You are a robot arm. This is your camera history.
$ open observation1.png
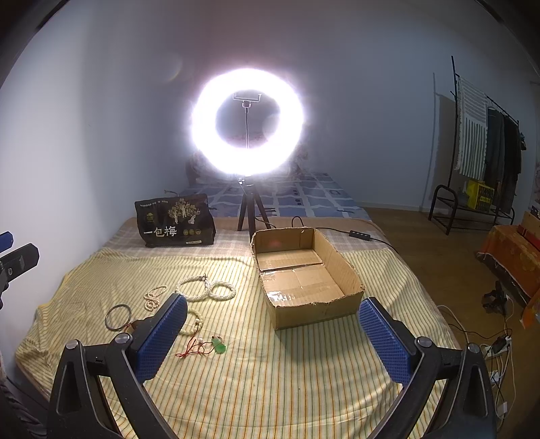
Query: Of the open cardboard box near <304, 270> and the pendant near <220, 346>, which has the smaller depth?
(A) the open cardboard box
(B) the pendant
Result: (B) the pendant
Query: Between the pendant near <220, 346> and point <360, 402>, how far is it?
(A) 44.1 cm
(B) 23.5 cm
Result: (B) 23.5 cm
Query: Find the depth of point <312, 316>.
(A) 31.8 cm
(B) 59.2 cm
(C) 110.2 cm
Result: (A) 31.8 cm
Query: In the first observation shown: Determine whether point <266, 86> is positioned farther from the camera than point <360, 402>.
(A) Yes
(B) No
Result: (A) Yes
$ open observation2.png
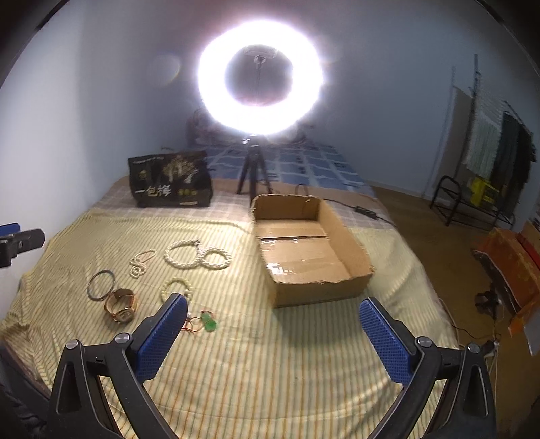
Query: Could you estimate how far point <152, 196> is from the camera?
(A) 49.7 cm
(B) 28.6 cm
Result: (A) 49.7 cm
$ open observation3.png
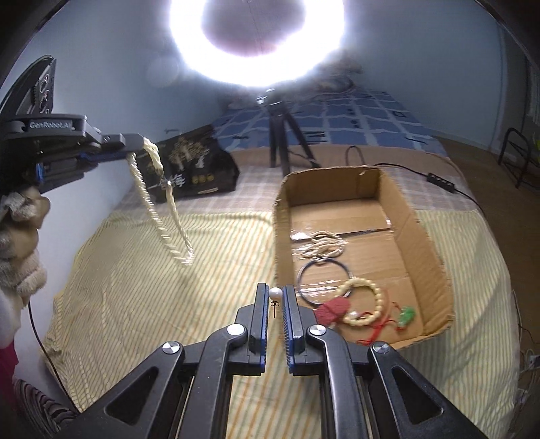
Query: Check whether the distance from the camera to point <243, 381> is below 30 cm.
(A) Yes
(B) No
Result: (A) Yes
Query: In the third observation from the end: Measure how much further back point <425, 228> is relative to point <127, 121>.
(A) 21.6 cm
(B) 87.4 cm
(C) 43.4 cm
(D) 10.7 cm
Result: (B) 87.4 cm
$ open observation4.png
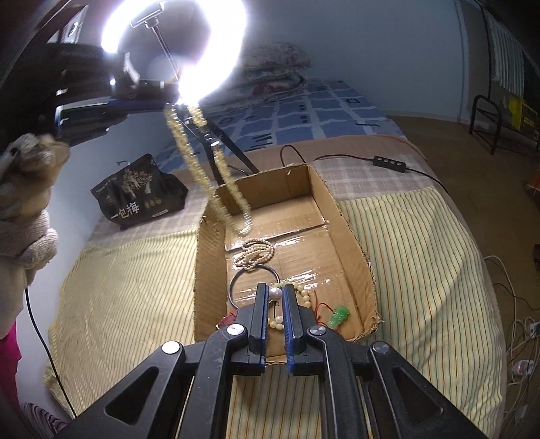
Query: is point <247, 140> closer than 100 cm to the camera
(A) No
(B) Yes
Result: (B) Yes
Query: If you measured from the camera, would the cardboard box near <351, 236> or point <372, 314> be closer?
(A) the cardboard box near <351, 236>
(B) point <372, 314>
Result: (B) point <372, 314>
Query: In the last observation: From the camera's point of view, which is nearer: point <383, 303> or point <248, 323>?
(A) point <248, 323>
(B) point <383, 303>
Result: (A) point <248, 323>
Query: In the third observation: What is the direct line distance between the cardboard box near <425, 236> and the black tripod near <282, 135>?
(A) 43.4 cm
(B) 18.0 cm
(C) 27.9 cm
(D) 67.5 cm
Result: (C) 27.9 cm
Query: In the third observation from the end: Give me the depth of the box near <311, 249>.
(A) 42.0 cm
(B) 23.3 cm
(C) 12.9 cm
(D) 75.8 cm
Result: (A) 42.0 cm
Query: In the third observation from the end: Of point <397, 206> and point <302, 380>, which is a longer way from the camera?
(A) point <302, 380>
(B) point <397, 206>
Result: (B) point <397, 206>
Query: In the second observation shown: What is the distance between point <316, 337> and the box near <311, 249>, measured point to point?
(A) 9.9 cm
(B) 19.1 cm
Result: (B) 19.1 cm
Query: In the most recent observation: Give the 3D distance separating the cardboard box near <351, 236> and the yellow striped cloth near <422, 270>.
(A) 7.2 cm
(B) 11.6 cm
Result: (B) 11.6 cm
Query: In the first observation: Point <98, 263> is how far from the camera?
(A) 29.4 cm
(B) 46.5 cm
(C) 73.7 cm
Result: (B) 46.5 cm
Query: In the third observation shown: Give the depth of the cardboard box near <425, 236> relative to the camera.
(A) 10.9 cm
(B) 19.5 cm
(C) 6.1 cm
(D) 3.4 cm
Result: (B) 19.5 cm
